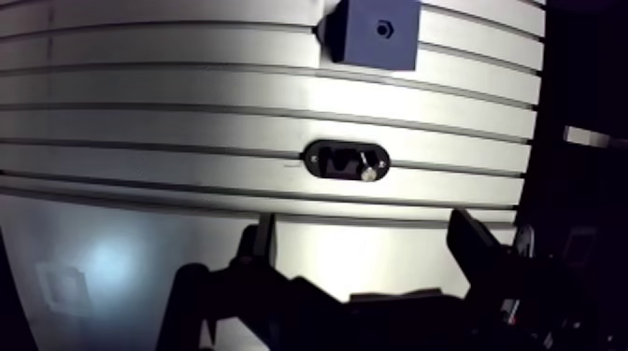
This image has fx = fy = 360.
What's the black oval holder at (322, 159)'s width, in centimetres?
4.6 cm
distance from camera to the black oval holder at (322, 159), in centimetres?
41.4 cm
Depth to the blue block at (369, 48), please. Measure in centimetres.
32.7 cm
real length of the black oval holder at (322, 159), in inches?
4.3 in
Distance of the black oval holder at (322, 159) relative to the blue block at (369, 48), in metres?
0.142 m
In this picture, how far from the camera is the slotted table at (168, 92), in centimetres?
39.6 cm
